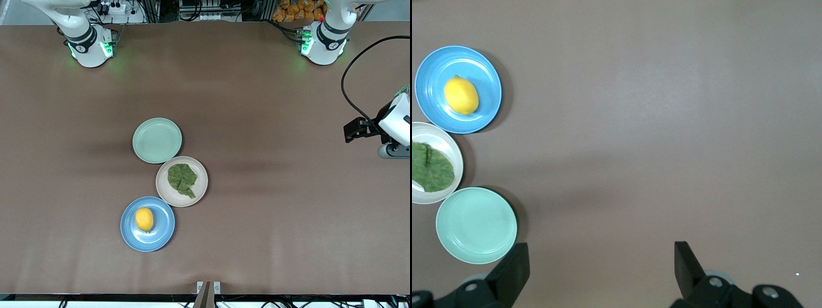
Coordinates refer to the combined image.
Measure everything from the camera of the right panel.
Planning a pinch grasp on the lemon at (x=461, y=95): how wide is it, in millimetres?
63 mm
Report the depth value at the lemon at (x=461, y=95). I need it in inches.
21.0 in
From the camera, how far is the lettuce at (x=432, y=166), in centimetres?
60.0 cm
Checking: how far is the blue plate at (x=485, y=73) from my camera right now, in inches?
22.7 in
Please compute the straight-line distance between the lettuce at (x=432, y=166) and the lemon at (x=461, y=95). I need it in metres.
0.205 m
